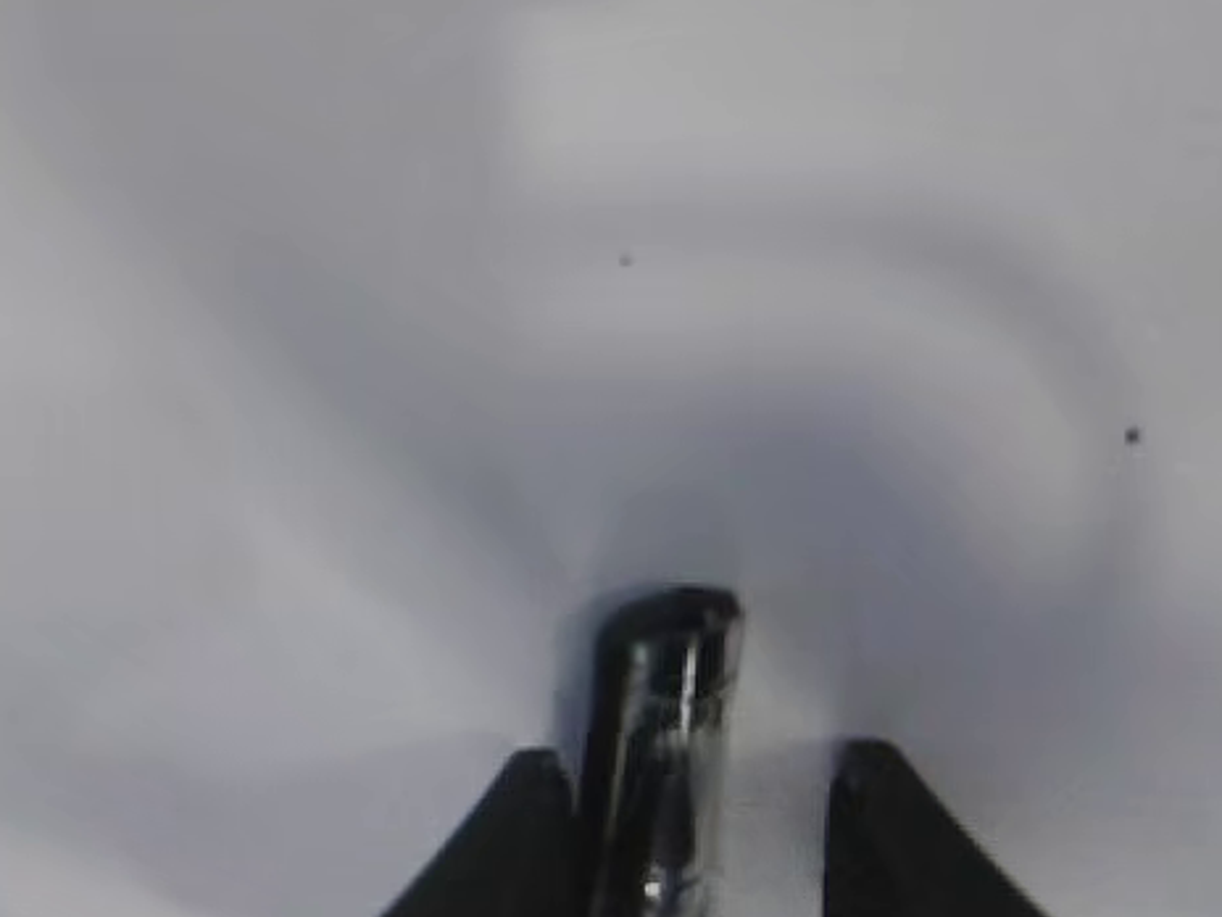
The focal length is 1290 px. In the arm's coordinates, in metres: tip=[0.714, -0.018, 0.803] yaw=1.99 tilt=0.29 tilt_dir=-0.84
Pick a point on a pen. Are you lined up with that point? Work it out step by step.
Pen: at (659, 818)
Going straight down, the gripper lands at: (696, 785)
Gap right in the image ≈ 0.000 m
Gap up in the image ≈ 0.004 m
Image right, in the arm's axes = (cos(yaw), sin(yaw)) = (cos(1.99), sin(1.99)) = (-0.407, 0.913)
Image up, in the arm's axes = (-sin(yaw), cos(yaw)) = (-0.913, -0.407)
Move = gap right × image right + gap up × image up = 0.000 × (-0.407, 0.913) + 0.004 × (-0.913, -0.407) = (-0.004, -0.002) m
New position = tip + move = (0.714, -0.018) + (-0.004, -0.002) = (0.710, -0.020) m
Distance to move = √((-0.004)² + (-0.002)²) = 0.004 m
Lined up (within 0.02 m)? 0.004 < 0.02, so yes
